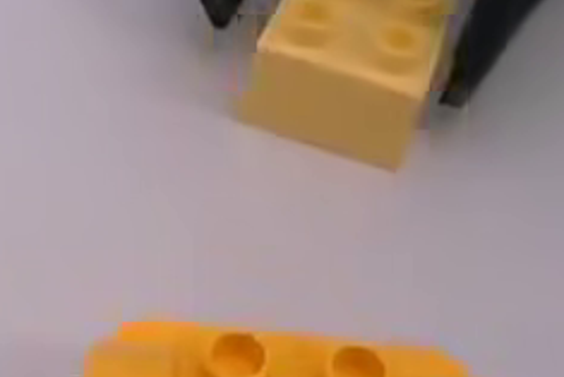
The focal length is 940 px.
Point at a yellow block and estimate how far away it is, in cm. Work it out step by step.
Location: (349, 54)
Opposite edges: (265, 28), (432, 82)
Apparent size = √((432 − 265)² + (82 − 28)²) = 176 px
Actual size ≈ 3.2 cm
Distance = focal length × actual size ÷ apparent size = 940 × 3.2 ÷ 176 = 17.1 cm
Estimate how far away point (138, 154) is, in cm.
18.0
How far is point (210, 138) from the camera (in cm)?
18.4
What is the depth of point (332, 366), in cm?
12.4
